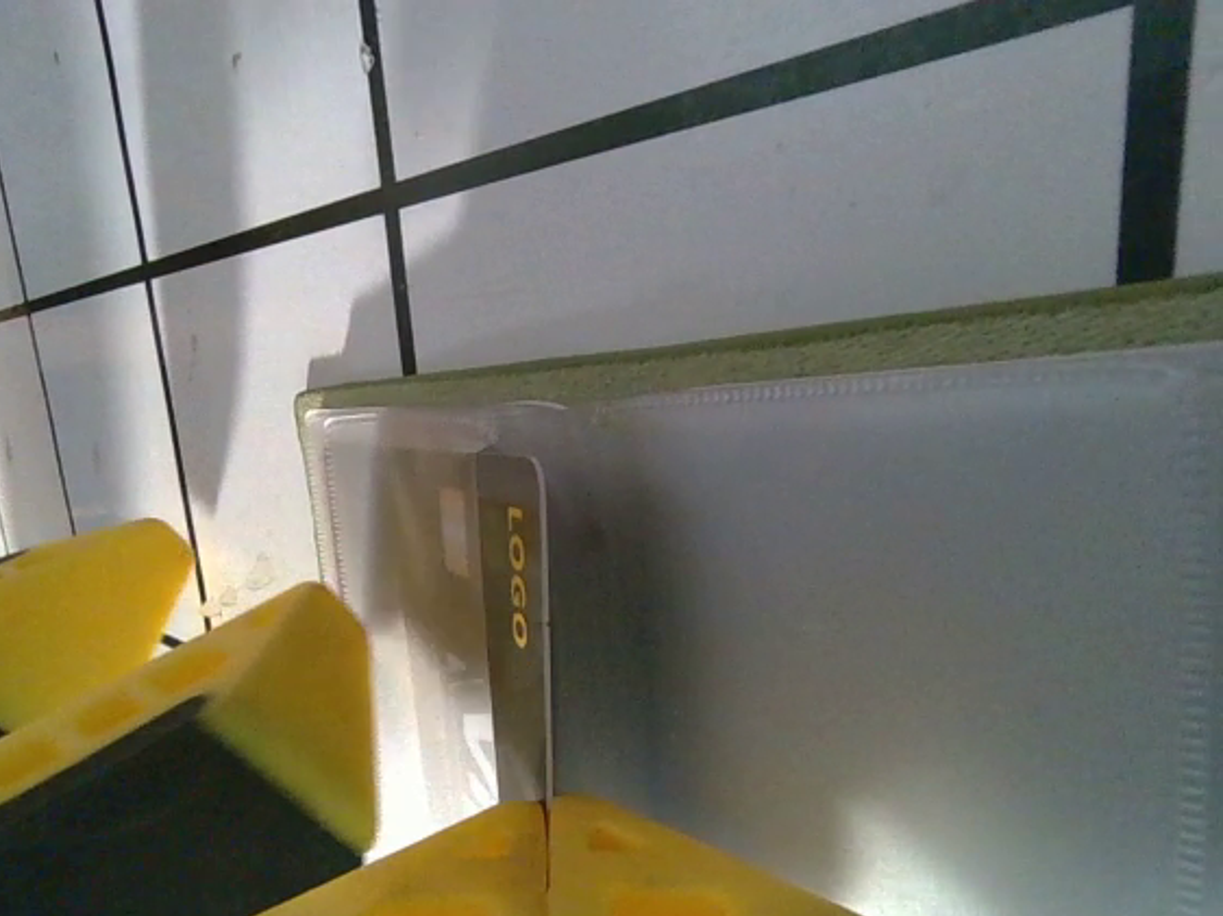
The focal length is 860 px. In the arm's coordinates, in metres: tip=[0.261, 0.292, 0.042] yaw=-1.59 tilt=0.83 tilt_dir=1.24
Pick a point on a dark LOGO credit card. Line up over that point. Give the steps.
Dark LOGO credit card: at (512, 632)
Going straight down, the gripper lands at: (694, 760)
Offset right in the image ≈ -0.026 m
Offset up in the image ≈ 0.013 m
Image right, in the arm's axes = (cos(yaw), sin(yaw)) = (cos(-1.59), sin(-1.59)) = (-0.019, -1.000)
Image up, in the arm's axes = (-sin(yaw), cos(yaw)) = (1.000, -0.019)
Move = offset right · image right + offset up · image up = -0.026 · (-0.019, -1.000) + 0.013 · (1.000, -0.019) = (0.013, 0.026) m
Goal = tip + move = (0.261, 0.292) + (0.013, 0.026) = (0.274, 0.318) m
Length of the move = √(0.013² + 0.026²) = 0.029 m
Already lined up (within 0.02 m)? 0.029 ≥ 0.02, so no
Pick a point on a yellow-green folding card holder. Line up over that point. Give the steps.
Yellow-green folding card holder: at (810, 351)
Going straight down, the gripper lands at: (694, 760)
Offset right in the image ≈ 0.014 m
Offset up in the image ≈ 0.052 m
Image right, in the arm's axes = (cos(yaw), sin(yaw)) = (cos(-1.59), sin(-1.59)) = (-0.019, -1.000)
Image up, in the arm's axes = (-sin(yaw), cos(yaw)) = (1.000, -0.019)
Move = offset right · image right + offset up · image up = 0.014 · (-0.019, -1.000) + 0.052 · (1.000, -0.019) = (0.052, -0.015) m
Goal = tip + move = (0.261, 0.292) + (0.052, -0.015) = (0.313, 0.277) m
Length of the move = √(0.052² + (-0.015)²) = 0.054 m
Already lined up (within 0.02 m)? 0.054 ≥ 0.02, so no
